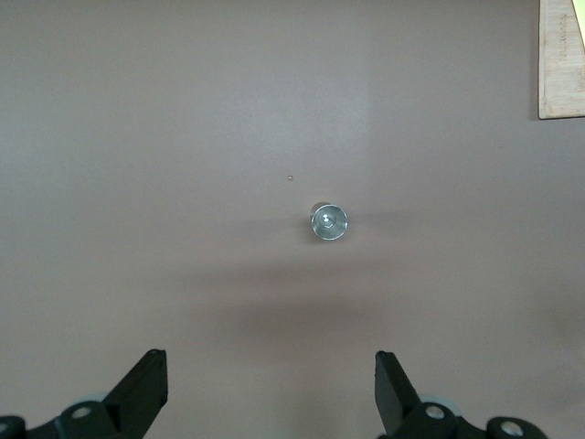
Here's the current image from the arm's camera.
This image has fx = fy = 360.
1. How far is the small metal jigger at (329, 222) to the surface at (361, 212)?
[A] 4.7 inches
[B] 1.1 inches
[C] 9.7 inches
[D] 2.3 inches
A
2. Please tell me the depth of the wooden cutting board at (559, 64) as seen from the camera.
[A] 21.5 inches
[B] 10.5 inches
A
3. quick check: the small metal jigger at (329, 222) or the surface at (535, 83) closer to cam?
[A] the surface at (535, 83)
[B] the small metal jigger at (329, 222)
B
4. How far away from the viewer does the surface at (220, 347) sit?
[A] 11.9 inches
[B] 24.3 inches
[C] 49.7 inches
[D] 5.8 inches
B
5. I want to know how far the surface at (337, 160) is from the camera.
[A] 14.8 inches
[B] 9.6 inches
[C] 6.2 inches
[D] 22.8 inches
D
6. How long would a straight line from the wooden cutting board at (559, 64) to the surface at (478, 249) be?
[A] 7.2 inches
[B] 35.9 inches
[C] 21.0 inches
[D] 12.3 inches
D
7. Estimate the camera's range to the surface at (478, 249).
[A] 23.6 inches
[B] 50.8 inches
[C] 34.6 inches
A
